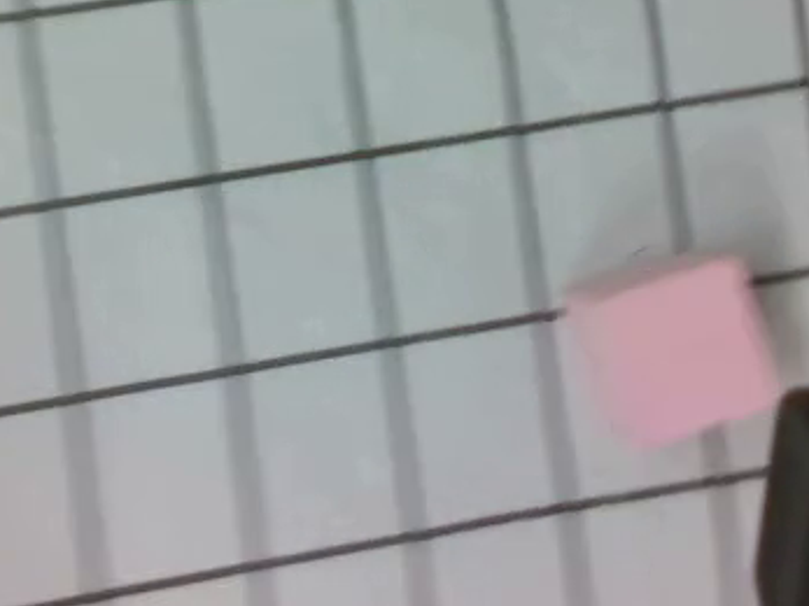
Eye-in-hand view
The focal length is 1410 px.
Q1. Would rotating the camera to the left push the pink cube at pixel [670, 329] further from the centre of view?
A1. yes

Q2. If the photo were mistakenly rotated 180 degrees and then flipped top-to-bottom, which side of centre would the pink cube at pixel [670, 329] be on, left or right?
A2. left

